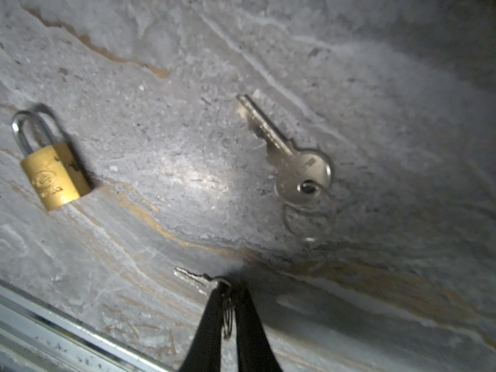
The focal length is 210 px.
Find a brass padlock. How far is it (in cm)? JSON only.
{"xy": [51, 167], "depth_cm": 9.1}
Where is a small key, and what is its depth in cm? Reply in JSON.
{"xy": [303, 168], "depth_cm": 7.2}
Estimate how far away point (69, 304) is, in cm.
13.6
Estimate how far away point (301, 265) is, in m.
0.084
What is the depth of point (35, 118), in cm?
9.0
